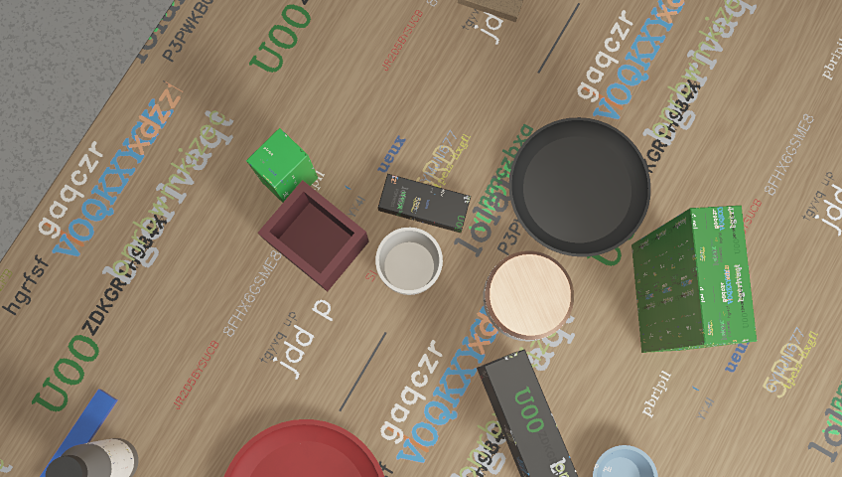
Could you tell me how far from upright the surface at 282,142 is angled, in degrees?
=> 90 degrees
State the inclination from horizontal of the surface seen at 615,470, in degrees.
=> 0 degrees
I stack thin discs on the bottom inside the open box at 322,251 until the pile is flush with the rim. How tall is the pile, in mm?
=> 53 mm
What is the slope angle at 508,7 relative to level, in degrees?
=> 1 degree
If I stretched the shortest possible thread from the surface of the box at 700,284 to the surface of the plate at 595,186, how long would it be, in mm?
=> 6 mm
